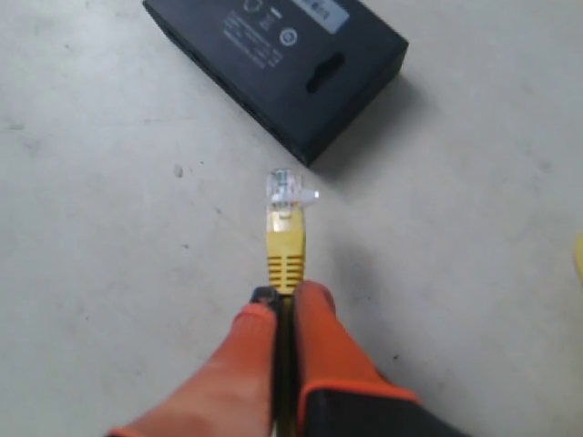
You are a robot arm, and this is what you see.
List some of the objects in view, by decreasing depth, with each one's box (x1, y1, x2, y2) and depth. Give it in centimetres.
yellow object: [575, 234, 583, 281], 15.7 cm
black network switch box: [144, 0, 408, 165], 15.3 cm
yellow object: [266, 206, 305, 295], 12.2 cm

